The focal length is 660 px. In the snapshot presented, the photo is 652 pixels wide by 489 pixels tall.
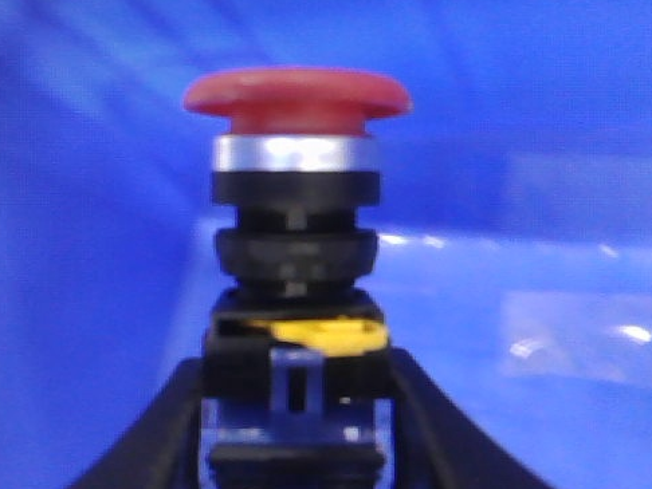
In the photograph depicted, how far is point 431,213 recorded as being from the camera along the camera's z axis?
271mm

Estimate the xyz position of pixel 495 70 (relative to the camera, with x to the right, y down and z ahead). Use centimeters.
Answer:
(5.6, -5.7, 22.1)

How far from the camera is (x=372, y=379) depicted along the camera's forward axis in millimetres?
97

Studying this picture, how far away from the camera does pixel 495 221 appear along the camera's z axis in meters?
0.26

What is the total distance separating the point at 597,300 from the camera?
0.787 feet

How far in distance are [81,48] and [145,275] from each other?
0.323 feet

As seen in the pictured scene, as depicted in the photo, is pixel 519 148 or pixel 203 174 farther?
pixel 203 174

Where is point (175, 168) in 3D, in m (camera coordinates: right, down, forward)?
(-0.069, -0.035, 0.295)

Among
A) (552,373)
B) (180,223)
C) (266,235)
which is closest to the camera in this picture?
(266,235)

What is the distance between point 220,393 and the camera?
94 mm

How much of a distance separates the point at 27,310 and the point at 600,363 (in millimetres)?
198

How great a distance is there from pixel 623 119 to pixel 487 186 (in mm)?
52

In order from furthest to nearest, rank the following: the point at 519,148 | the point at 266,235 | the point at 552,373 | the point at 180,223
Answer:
the point at 180,223 > the point at 519,148 > the point at 552,373 > the point at 266,235

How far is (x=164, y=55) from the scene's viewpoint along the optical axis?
0.794 feet

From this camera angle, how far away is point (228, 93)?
10.0 centimetres

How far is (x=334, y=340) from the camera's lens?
9.6cm

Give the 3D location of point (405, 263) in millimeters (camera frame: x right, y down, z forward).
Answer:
(32, 8, 270)

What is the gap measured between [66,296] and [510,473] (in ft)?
0.67

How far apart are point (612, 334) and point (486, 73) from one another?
0.10m

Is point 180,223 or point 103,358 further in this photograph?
point 180,223

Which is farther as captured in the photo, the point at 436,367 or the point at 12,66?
the point at 436,367

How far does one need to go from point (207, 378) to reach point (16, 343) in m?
0.16

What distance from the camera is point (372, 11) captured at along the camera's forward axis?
198 mm
